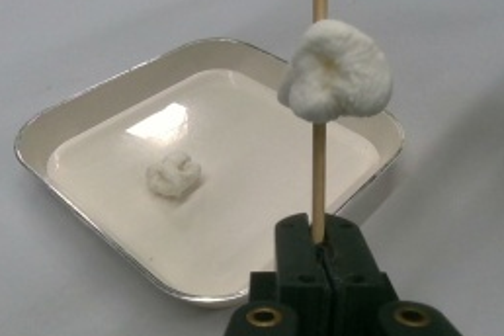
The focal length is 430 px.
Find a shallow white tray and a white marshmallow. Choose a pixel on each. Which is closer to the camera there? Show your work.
Shallow white tray: pixel (192, 104), depth ≈ 25.0 cm
White marshmallow: pixel (336, 83), depth ≈ 8.8 cm
Comparison: 8.8 < 25.0
Answer: white marshmallow
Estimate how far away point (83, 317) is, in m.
0.162
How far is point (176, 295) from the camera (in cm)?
15.1
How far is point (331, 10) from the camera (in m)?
0.346
